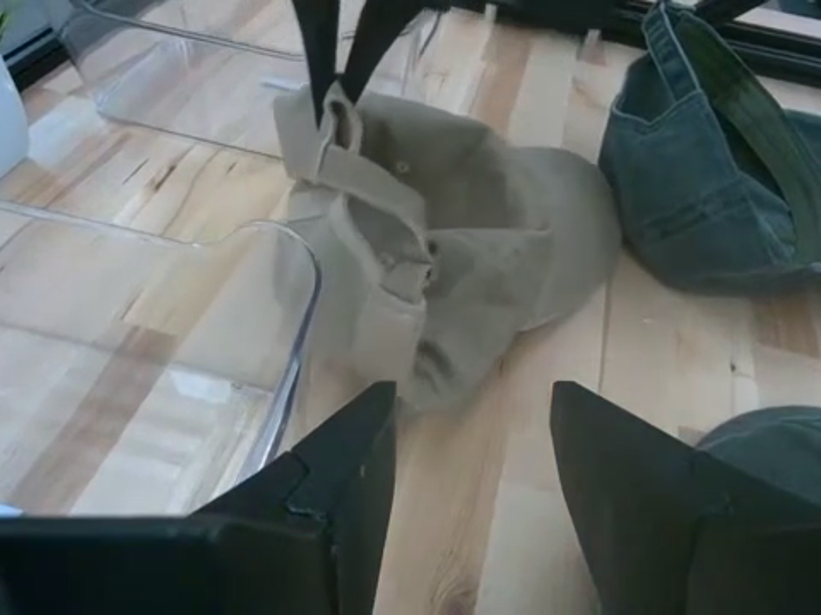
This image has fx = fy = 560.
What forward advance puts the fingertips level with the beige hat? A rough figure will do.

13 cm

